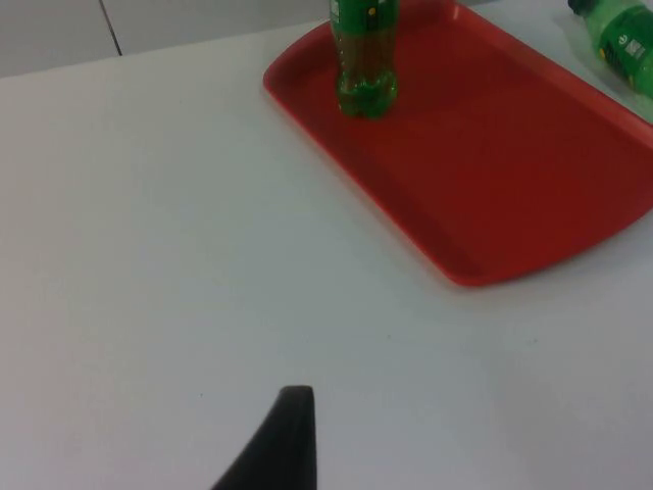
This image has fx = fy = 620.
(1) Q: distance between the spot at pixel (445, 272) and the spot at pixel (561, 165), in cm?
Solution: 17.0
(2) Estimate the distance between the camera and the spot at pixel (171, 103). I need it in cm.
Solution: 65.3
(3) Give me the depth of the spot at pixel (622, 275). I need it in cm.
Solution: 48.4
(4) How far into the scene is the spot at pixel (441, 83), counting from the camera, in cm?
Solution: 64.6
